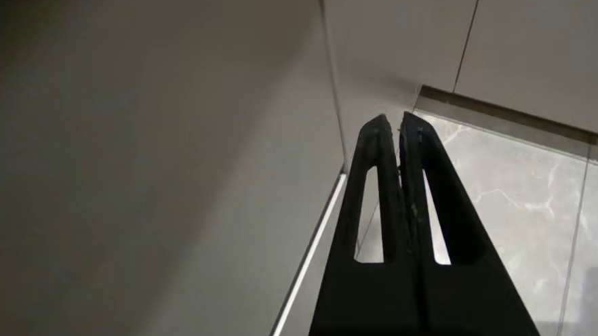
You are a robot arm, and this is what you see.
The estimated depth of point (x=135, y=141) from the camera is 16 cm.
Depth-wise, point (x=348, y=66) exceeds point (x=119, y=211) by 19 cm.
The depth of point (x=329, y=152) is 39 cm.
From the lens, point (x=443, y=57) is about 78 cm away.
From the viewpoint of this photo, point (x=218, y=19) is 18 cm away.
